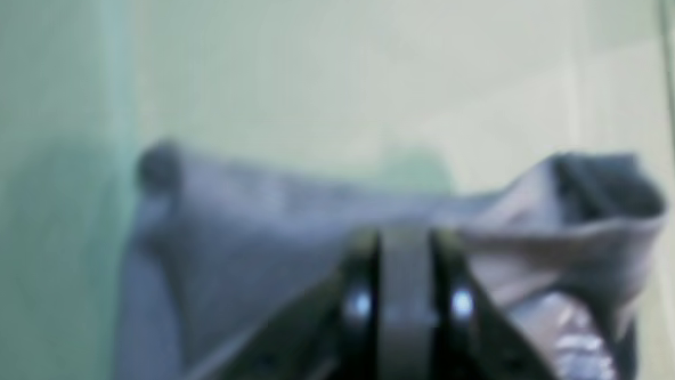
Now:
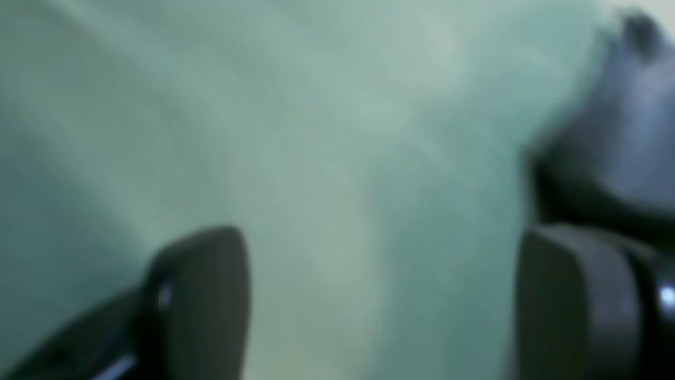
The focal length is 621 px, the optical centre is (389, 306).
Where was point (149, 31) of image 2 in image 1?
out of view
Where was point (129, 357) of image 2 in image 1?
on the gripper
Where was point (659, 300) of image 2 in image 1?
moved
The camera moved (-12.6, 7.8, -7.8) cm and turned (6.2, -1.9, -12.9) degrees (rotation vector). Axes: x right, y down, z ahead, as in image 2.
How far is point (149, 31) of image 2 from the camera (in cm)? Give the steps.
Same point in image 1: out of view, so can't triangulate
Estimated depth ≈ 12.5 cm
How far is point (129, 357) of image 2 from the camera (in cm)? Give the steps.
Same point in image 1: it moves with the camera, so can't triangulate
Estimated depth ≈ 8.1 cm
